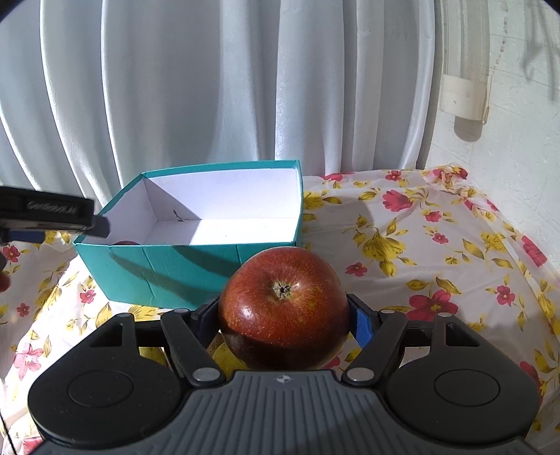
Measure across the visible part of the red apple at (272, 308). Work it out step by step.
Physical size ≈ 5.8 cm
Edges: (218, 308), (348, 308)
Apparent size = 348 - 218 = 130 px
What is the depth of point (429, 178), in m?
0.514
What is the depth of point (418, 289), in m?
0.311
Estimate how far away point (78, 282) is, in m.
0.343
